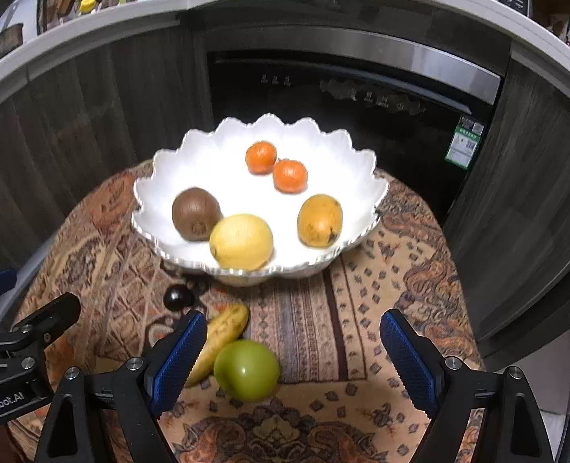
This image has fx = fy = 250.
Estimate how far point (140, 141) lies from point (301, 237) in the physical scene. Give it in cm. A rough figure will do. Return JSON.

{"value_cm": 48}

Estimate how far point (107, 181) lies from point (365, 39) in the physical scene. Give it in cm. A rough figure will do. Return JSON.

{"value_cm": 52}

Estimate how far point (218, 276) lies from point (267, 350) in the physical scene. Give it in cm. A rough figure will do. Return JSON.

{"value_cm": 7}

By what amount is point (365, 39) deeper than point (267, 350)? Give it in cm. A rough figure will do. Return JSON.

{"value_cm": 12}

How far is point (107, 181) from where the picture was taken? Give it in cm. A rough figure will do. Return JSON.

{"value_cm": 38}

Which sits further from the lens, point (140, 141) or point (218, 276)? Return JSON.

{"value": "point (140, 141)"}

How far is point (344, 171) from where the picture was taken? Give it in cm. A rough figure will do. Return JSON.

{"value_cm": 31}

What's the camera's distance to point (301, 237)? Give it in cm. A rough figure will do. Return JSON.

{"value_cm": 25}

